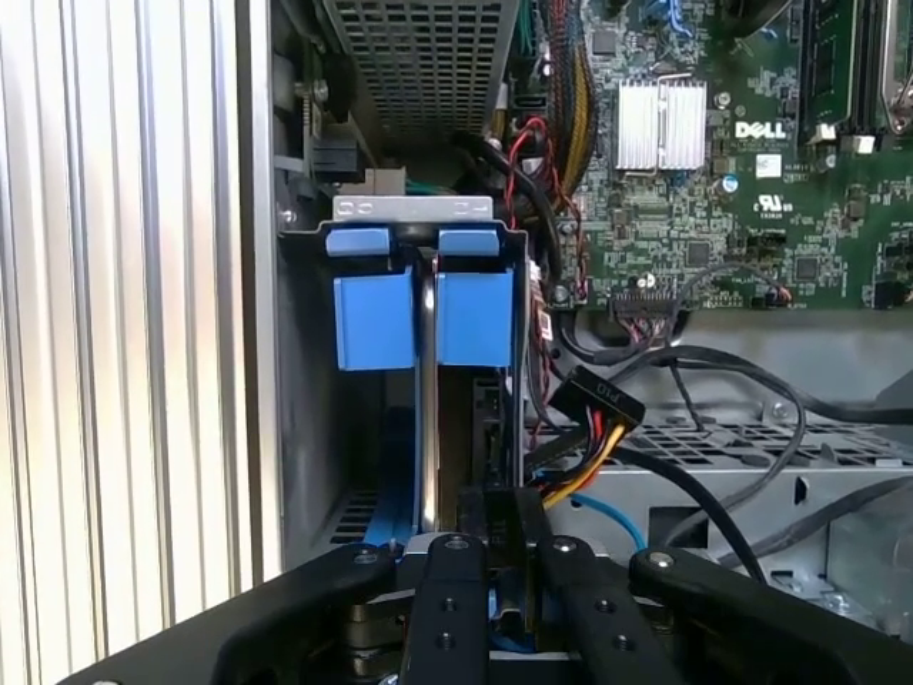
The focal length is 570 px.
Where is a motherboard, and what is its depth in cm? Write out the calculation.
Pixel: (796, 206)
Edges: (733, 40), (733, 306)
Size in pixels = 306 − 40 = 266 px
True size ≈ 13.5 cm
Distance from the camera = focal length × true size / size in pixels = 570 × 13.5 / 266 = 28.9 cm
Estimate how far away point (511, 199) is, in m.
0.214
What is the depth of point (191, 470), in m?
0.322
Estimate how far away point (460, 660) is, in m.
0.077
